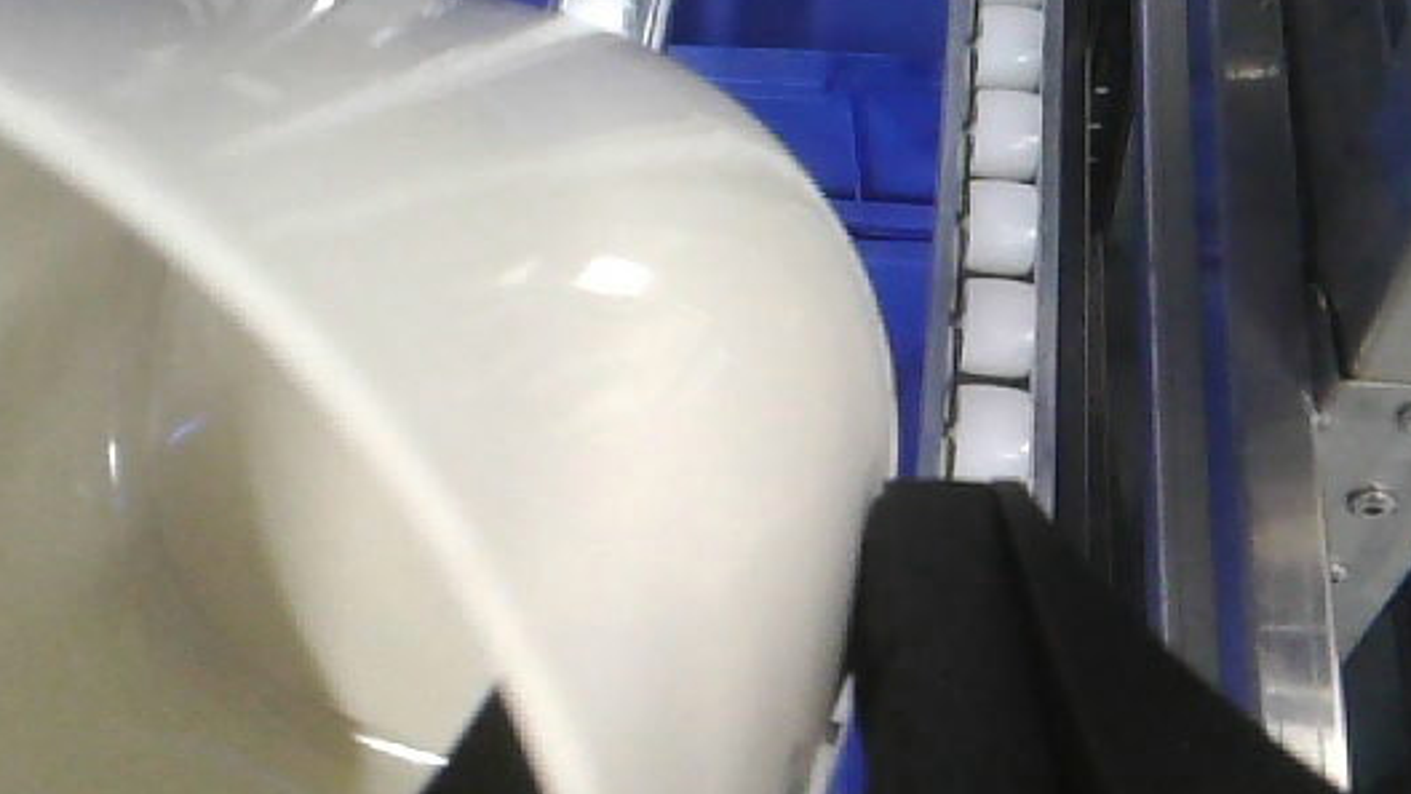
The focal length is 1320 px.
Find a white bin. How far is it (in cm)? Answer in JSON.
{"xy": [354, 426], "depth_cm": 6.5}
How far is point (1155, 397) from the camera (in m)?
0.390
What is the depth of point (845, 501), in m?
0.101
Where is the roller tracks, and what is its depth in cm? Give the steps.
Pixel: (1006, 102)
Edges: (949, 60), (1059, 63)
Size in pixels = √((1059 − 949)² + (63 − 60)²) = 110 px
Actual size ≈ 3.6 cm
Distance from the camera = focal length × actual size / size in pixels = 1320 × 3.6 / 110 = 43.2 cm
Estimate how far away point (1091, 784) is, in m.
0.077
